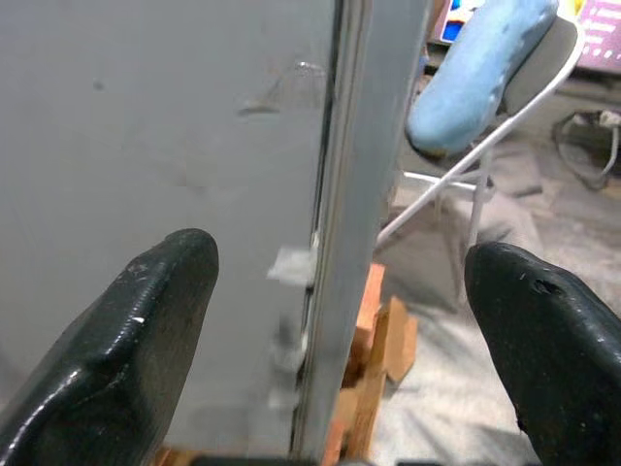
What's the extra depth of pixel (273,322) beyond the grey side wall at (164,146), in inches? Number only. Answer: 4
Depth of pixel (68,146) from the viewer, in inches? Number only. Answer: 10
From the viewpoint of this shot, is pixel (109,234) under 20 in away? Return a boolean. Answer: true
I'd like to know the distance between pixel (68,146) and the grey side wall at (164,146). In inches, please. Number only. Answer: 3
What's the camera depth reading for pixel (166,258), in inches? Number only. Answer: 3
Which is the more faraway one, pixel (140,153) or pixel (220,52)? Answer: pixel (140,153)
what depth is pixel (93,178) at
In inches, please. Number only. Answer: 11
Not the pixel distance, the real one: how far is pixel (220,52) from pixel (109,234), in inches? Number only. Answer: 7
